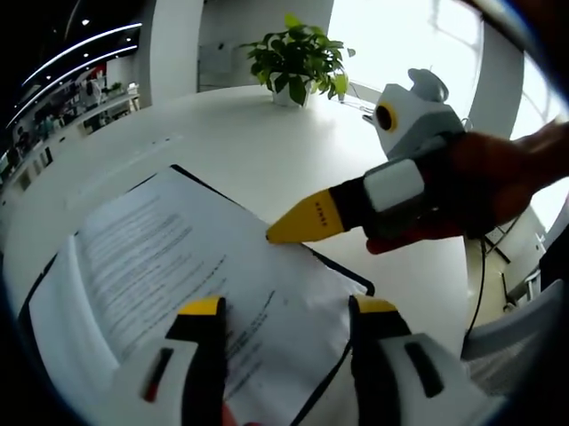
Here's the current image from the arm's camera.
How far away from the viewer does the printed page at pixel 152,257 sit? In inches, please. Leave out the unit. 5.3
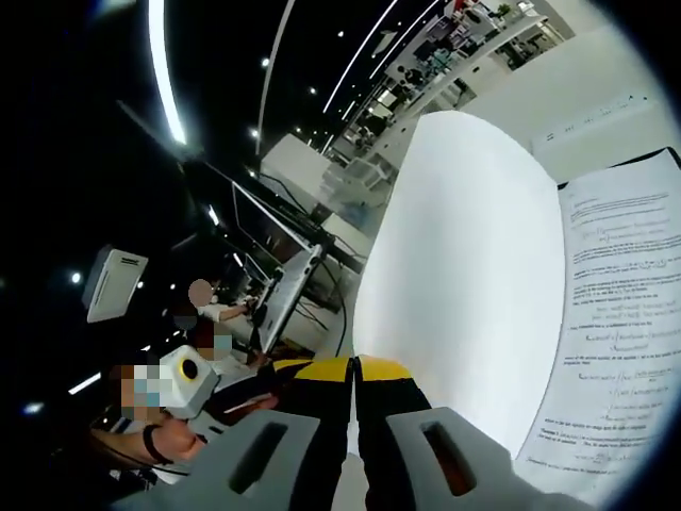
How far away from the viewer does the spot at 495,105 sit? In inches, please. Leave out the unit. 16.4
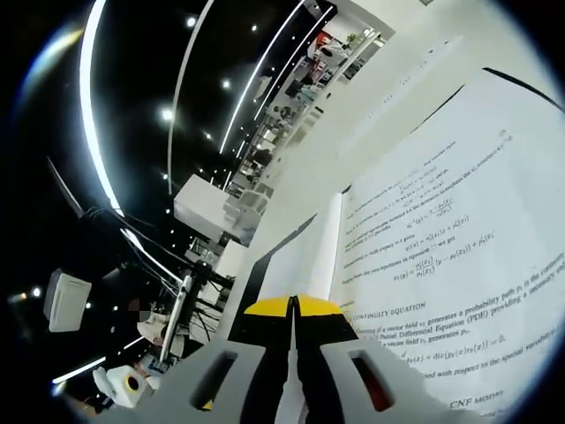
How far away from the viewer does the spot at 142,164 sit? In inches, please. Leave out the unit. 101.5
